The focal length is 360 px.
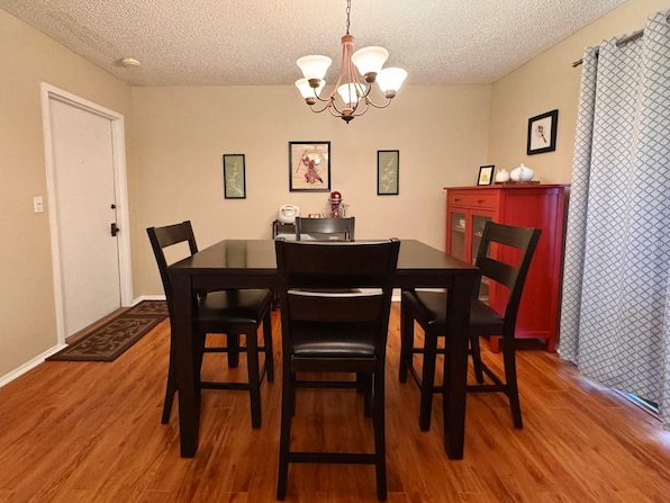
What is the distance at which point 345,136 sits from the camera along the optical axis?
3.80 m

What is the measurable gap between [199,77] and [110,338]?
246 cm

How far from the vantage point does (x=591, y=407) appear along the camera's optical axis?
77.1 inches

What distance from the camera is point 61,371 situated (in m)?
2.38

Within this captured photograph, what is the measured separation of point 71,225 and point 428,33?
10.3ft

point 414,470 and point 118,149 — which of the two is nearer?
point 414,470

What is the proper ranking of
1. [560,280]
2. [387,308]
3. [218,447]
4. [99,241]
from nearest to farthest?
[387,308], [218,447], [560,280], [99,241]

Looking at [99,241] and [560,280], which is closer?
[560,280]

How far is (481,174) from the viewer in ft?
11.7

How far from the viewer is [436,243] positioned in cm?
397

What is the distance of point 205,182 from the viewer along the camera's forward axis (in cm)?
385

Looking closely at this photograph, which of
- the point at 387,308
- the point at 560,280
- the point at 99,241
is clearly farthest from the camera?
the point at 99,241

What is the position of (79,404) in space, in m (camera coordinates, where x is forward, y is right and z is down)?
(2.01, -1.39, 0.83)

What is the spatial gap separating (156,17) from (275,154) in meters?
1.66

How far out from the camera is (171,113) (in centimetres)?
375

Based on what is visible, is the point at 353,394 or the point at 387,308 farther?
the point at 353,394

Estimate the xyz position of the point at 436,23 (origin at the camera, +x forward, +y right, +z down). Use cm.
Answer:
(238, 68, -152)

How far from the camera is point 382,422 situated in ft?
4.39

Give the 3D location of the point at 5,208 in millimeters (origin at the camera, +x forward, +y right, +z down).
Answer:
(2237, -2017, -263)

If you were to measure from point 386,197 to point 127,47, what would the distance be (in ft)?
8.55

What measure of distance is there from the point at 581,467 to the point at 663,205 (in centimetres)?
132

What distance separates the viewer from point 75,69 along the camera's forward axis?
2868 millimetres

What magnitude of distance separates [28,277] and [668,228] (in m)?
3.78
